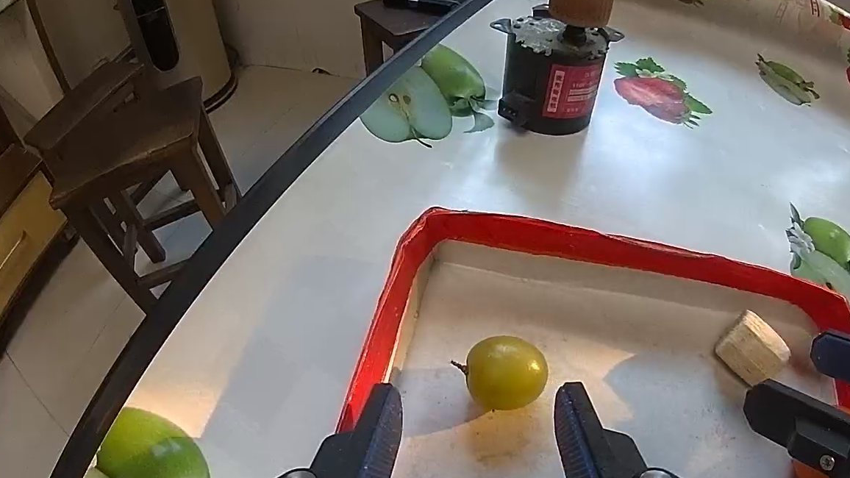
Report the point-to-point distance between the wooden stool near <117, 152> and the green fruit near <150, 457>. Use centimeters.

88.3 cm

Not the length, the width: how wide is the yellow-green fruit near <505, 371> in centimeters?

2.7 cm

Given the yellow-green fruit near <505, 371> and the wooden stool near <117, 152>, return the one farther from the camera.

the wooden stool

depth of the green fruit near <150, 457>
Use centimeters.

12.3 cm

